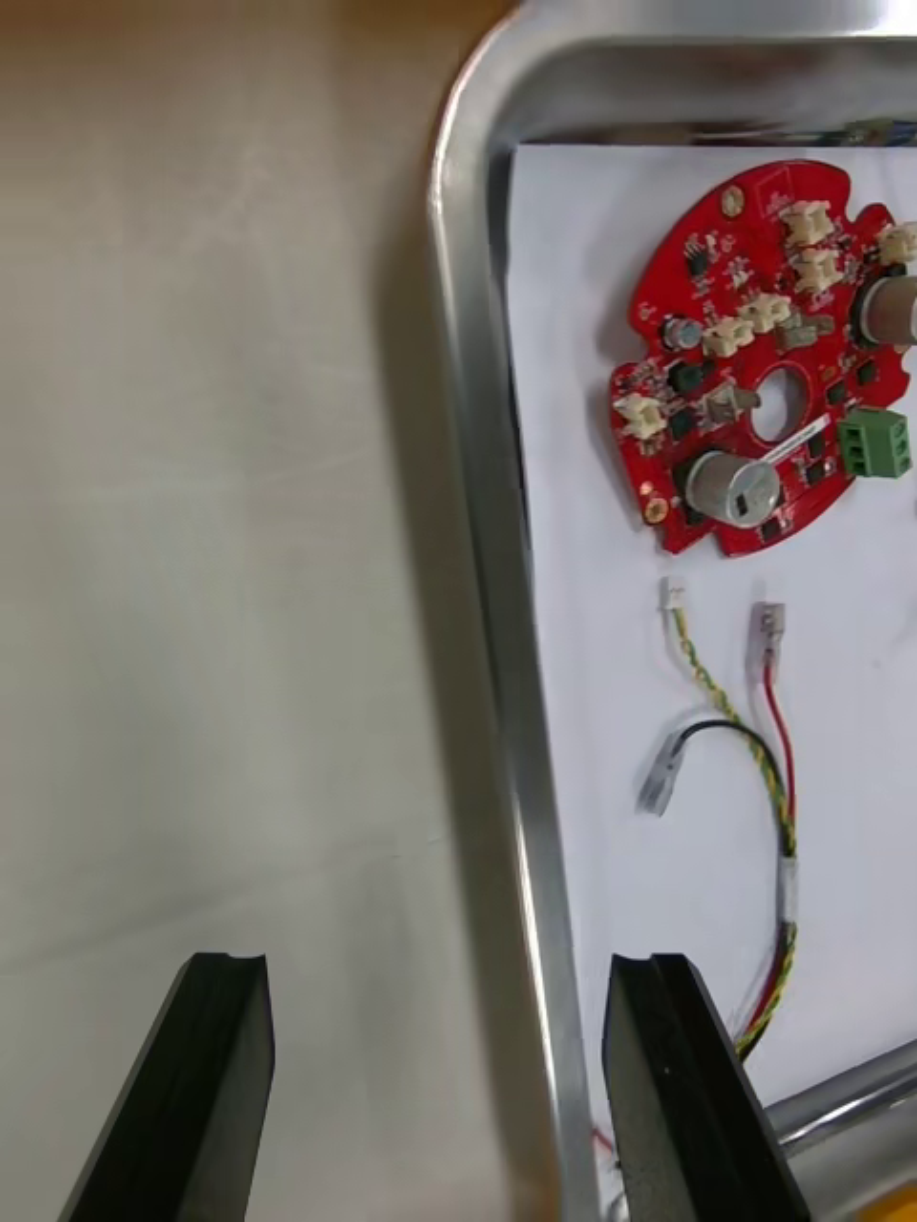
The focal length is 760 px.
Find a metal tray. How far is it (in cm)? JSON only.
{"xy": [581, 69], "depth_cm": 15.6}
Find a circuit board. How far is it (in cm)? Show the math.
Position in the image: (759, 273)
Edges: (754, 551), (765, 168)
Apparent size = √((765 − 754)² + (551 − 168)²) = 383 px
True size ≈ 9.5 cm
Depth = focal length × true size / apparent size = 760 × 9.5 / 383 = 18.9 cm
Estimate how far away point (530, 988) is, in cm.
21.2
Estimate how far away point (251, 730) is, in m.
0.172
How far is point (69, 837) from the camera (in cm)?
16.4
